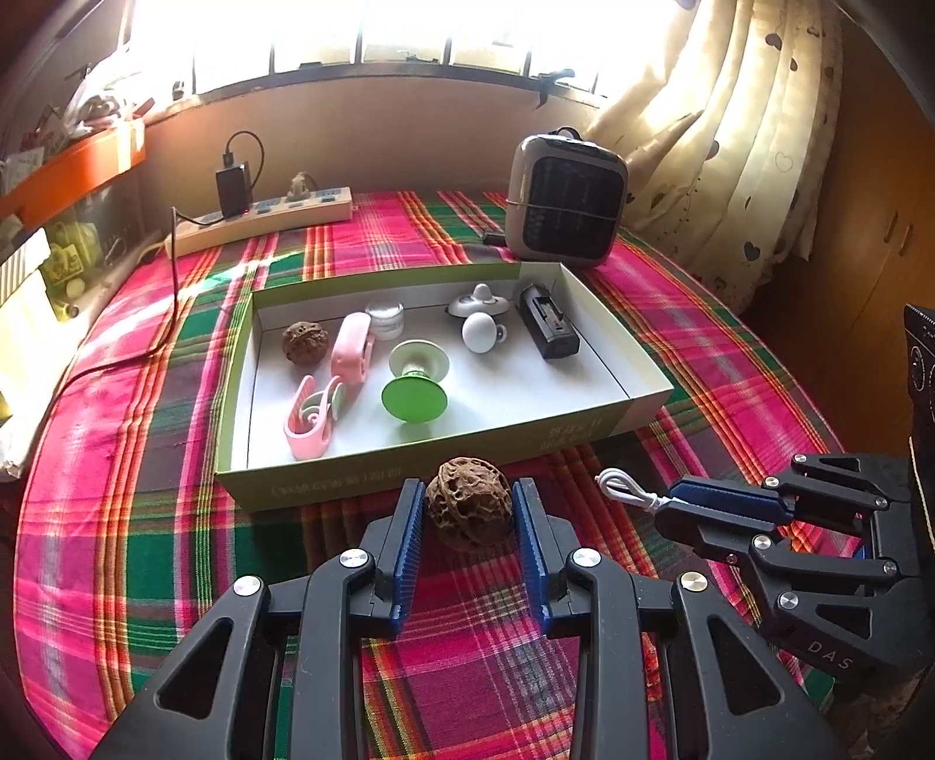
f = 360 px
With equal real widths, which would appear wider in the image: the wrinkled brown walnut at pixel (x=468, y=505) or the green suction cup?
[A] the wrinkled brown walnut
[B] the green suction cup
[A] the wrinkled brown walnut
Which of the wrinkled brown walnut or the green suction cup would a ball rolled straight from the camera at constant speed hit first, if aimed at each in turn?
[A] the green suction cup
[B] the wrinkled brown walnut
[B] the wrinkled brown walnut
